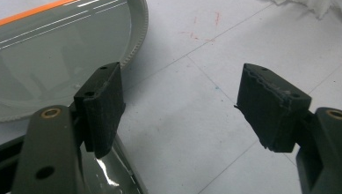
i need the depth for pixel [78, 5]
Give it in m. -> Estimated at 0.202 m.
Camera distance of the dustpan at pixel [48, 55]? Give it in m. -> 0.174 m, roughly.
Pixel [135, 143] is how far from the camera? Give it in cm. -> 13.8 cm, roughly.
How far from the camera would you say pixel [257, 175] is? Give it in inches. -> It's roughly 5.1 in from the lens.
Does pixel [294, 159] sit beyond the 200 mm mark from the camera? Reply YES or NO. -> NO
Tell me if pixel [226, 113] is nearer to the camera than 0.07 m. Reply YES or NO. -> NO
